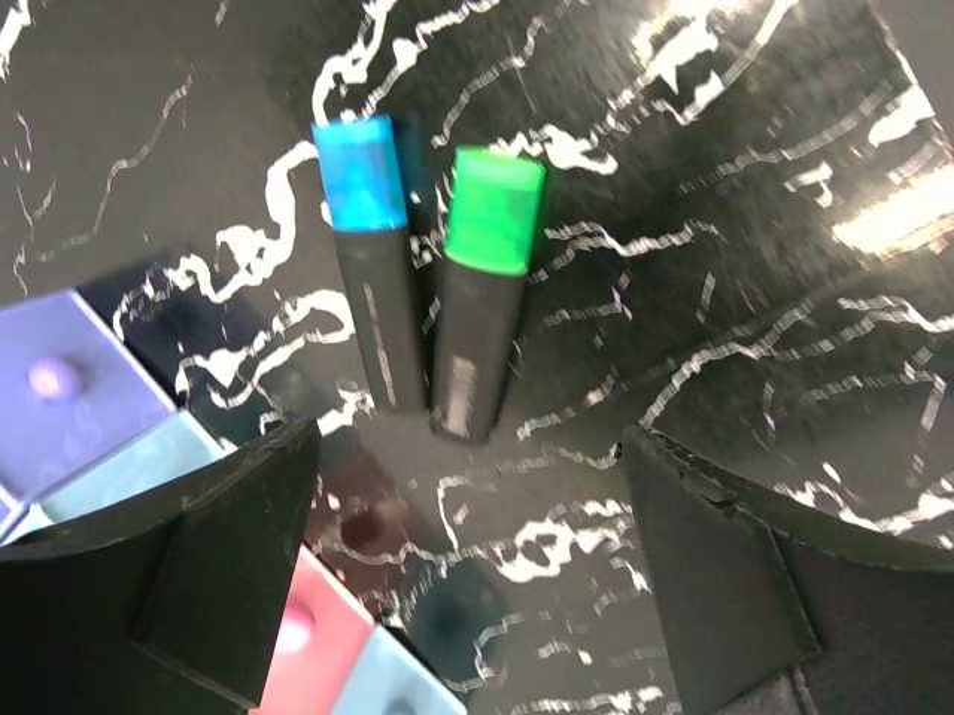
> hey which is nearer the gripper tips, the blue cap at [355, 149] or the green-capped marker at [498, 189]? Answer in a sentence.
Between the green-capped marker at [498, 189] and the blue cap at [355, 149], the end-of-arm tool is nearest to the green-capped marker.
